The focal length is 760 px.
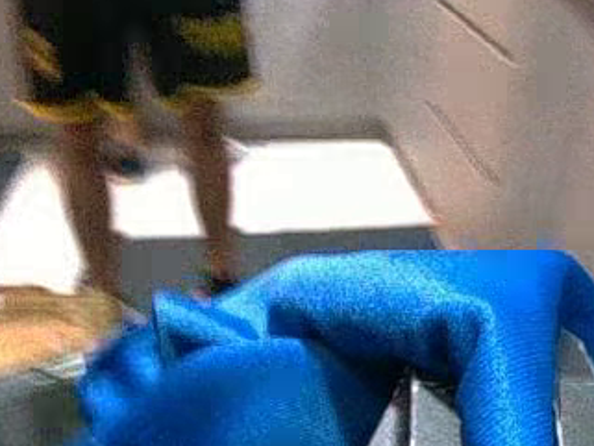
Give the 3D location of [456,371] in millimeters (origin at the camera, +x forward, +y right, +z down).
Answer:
(88, 19, 18)

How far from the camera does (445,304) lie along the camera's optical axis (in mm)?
91

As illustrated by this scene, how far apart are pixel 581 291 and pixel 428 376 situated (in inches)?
1.16

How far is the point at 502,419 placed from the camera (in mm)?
76

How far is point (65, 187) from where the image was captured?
4.023 feet

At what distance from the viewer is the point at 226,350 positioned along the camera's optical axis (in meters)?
0.12

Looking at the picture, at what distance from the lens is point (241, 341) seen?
122 mm

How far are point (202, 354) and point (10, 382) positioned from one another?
0.24 meters

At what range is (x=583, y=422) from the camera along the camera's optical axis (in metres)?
0.08

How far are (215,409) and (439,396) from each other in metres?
0.04

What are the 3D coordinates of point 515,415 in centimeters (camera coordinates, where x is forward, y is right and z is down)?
(7.5, 2.3, 2.0)

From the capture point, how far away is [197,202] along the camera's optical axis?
51.53 inches

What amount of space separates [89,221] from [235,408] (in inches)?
46.47

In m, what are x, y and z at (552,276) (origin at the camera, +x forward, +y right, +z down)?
(0.099, 0.035, 0.007)

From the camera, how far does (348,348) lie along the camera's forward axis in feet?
0.35

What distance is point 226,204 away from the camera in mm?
1319
